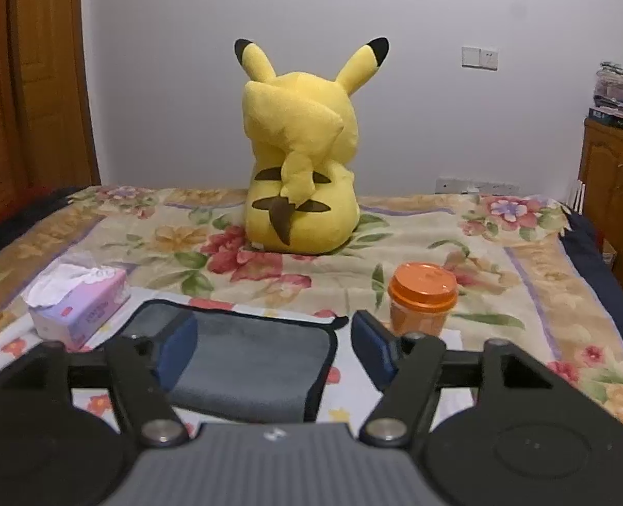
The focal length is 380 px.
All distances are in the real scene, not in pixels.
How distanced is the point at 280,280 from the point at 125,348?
614 millimetres

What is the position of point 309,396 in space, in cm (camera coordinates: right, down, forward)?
(0.0, 15.7, 39.8)

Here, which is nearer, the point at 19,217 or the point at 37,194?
the point at 19,217

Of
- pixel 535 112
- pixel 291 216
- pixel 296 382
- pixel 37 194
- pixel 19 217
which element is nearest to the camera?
pixel 296 382

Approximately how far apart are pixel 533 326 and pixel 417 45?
1.33 metres

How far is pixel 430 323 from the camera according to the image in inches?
15.86

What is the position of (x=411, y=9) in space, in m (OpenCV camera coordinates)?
(0.451, -1.022, 1.351)

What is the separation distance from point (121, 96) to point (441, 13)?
5.327 ft

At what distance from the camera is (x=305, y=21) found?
56.71 inches

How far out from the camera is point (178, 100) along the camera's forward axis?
1.68 m

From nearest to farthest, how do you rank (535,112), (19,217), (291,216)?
(291,216), (19,217), (535,112)

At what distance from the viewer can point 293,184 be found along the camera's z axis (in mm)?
688

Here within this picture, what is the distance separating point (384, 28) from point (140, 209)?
123.9 cm

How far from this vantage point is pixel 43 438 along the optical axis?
4.5cm

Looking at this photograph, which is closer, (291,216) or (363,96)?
(291,216)

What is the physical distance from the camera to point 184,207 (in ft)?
3.25

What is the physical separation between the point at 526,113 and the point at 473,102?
0.27 meters

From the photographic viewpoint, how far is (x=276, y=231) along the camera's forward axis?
0.73 m

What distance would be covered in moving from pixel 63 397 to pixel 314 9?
1.73 m

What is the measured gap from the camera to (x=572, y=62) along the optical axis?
1294 millimetres

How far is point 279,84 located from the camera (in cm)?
67.9

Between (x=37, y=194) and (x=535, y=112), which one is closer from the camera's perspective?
(x=37, y=194)

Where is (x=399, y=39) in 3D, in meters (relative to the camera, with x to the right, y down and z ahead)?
(0.396, -0.901, 1.426)
